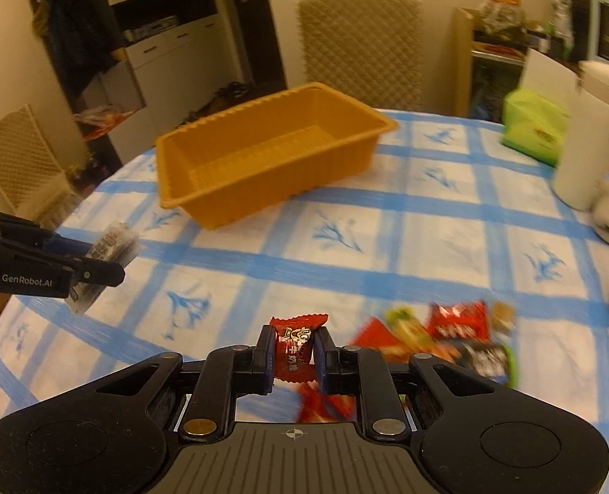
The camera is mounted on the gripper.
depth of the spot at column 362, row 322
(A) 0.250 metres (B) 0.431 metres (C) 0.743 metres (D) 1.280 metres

A

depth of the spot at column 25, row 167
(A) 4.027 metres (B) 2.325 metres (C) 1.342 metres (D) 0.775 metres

C

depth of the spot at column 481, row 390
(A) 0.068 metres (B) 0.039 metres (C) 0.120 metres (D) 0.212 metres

A

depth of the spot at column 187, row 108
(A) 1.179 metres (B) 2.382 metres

B

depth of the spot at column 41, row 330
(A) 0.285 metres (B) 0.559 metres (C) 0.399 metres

A

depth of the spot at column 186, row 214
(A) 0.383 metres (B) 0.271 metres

A

